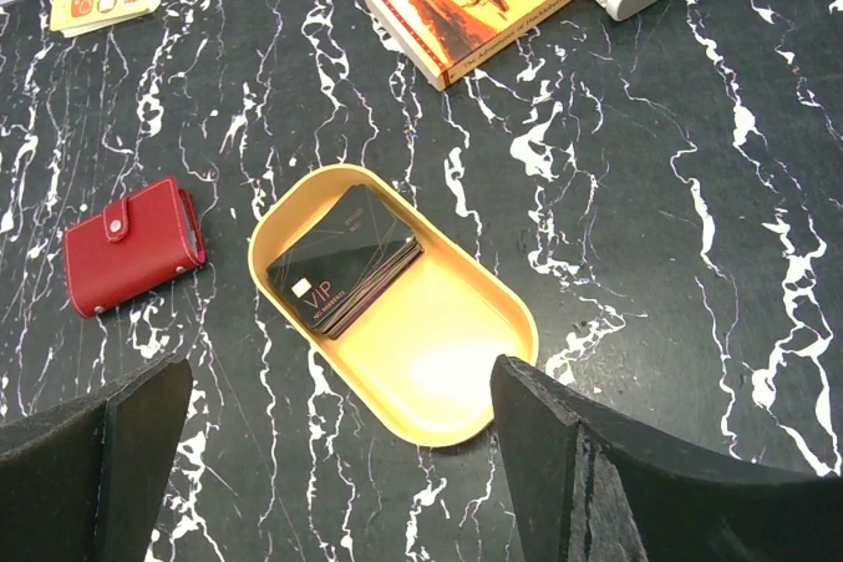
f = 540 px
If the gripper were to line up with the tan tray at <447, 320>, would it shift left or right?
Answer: right
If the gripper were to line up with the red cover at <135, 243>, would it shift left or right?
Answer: left
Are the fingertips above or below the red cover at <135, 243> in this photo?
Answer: below
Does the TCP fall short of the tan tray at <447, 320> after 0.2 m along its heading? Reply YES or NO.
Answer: NO
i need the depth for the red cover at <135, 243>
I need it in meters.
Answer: 0.40 m
